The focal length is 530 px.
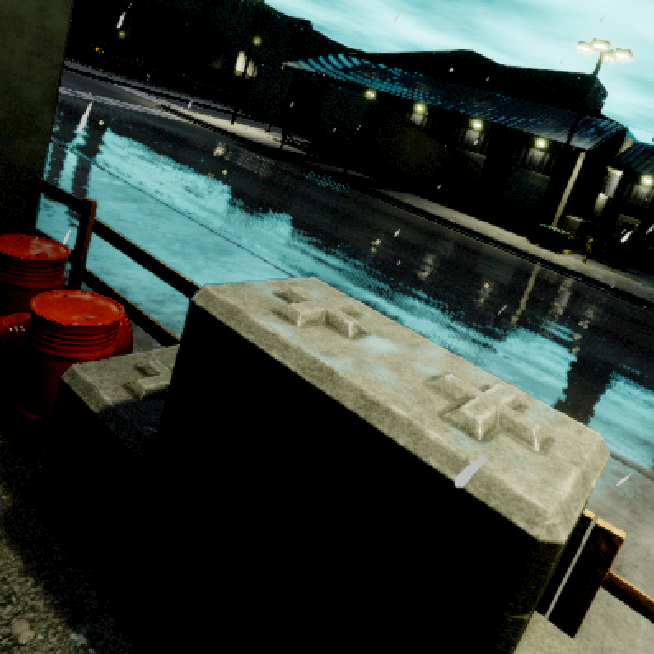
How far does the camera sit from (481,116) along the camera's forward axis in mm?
30287

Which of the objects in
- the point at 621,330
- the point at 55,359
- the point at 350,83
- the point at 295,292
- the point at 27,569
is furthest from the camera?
the point at 350,83

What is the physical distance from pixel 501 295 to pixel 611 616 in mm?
10709

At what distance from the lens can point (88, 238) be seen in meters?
5.53

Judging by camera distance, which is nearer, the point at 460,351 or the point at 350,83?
the point at 460,351

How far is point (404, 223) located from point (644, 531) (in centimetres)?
1684

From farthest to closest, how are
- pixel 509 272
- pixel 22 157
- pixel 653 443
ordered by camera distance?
pixel 509 272 → pixel 653 443 → pixel 22 157

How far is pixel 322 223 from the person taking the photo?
1588cm

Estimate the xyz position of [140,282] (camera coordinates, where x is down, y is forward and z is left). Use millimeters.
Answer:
(-646, 7277, 2451)

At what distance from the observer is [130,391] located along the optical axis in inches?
139

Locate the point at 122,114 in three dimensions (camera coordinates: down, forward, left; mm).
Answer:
(-10748, 26246, 10126)

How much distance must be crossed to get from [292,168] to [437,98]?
13268mm

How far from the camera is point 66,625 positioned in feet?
10.5

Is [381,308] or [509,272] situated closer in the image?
[381,308]

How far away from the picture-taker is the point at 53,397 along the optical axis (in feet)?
13.5

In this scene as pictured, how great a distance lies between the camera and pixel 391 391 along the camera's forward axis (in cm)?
225

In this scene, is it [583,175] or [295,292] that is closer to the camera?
[295,292]

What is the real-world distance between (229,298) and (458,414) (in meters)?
1.24

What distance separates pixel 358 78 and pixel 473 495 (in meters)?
39.2

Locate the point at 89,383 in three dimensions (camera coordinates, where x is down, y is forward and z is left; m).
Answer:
(0.32, 3.51, 1.46)

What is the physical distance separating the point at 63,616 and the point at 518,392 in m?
2.74

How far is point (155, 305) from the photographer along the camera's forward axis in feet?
22.2

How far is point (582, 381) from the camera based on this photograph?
9.52 m
